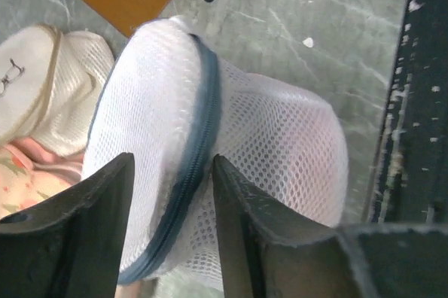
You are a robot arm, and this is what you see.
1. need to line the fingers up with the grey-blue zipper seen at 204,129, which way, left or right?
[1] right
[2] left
1
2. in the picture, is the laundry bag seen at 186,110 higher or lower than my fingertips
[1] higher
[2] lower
1
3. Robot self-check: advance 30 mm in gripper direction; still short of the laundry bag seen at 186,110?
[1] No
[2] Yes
1
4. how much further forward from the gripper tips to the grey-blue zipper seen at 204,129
0.9 cm
